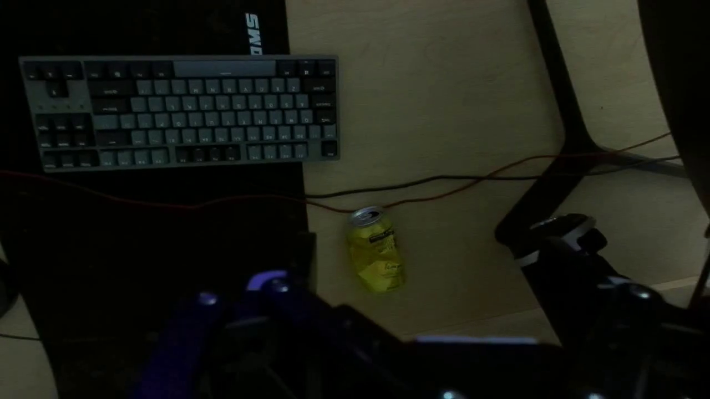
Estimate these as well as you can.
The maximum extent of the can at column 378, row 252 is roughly 12.6 cm.
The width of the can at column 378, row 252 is 7.1 cm.
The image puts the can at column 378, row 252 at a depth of 57.0 cm.
